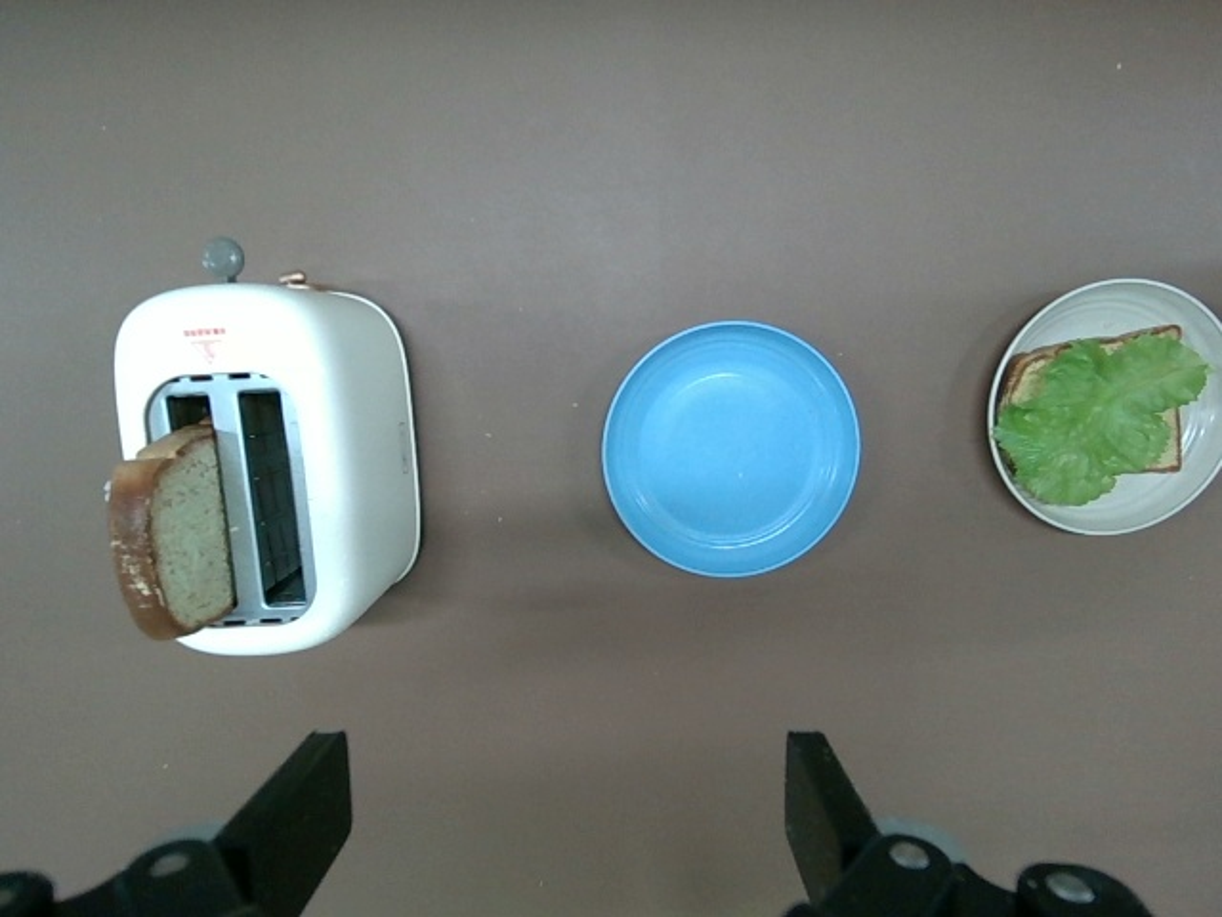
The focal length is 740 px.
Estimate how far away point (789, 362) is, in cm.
56.9
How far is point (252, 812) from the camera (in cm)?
11.7
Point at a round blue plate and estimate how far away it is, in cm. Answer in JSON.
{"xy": [732, 446], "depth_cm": 58.6}
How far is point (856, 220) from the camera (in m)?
0.565
